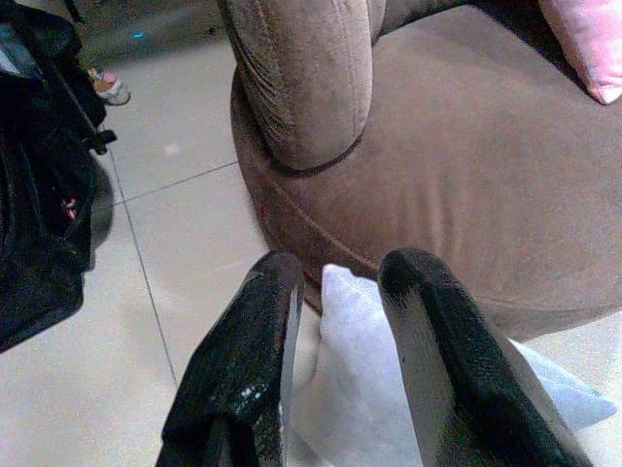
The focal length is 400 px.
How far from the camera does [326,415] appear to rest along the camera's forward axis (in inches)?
19.04

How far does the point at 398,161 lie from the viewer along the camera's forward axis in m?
0.47

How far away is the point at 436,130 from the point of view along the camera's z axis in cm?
48.8

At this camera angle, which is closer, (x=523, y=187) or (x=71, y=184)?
(x=523, y=187)

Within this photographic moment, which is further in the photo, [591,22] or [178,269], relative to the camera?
[178,269]

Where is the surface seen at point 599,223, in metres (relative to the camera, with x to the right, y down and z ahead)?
(0.310, -0.013, 0.426)

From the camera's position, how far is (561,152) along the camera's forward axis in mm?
459

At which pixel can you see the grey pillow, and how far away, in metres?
[360,390], 0.393 metres

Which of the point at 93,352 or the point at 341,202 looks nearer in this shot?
the point at 341,202

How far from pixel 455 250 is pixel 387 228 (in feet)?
0.25

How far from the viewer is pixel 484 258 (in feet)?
1.38

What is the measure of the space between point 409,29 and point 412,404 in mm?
662

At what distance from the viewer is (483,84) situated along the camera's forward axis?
527 millimetres

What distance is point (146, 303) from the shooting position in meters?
0.80

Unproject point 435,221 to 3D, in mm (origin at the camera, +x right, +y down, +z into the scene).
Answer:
(135, -15, 435)

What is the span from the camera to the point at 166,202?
0.91 metres

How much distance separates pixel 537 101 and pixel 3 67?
99.4cm

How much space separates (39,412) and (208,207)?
1.613 feet
